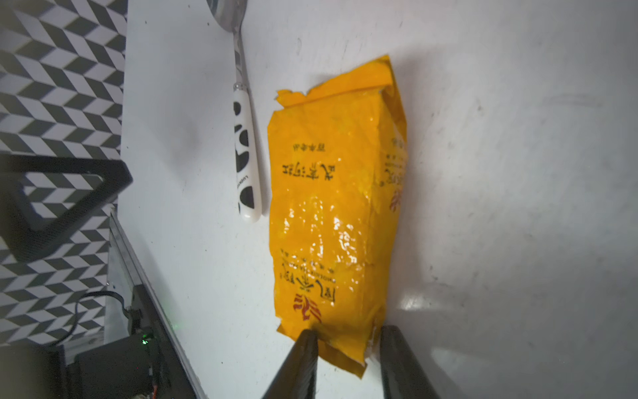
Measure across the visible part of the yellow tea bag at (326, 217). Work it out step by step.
Physical size ≈ 5.6 cm
Edge pixels: (269, 218), (398, 216)
Size in the image = √((398 − 269)² + (218 − 216)²) = 129 px
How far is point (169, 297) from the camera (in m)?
0.272
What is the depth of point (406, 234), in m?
0.089
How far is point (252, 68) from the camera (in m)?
0.148
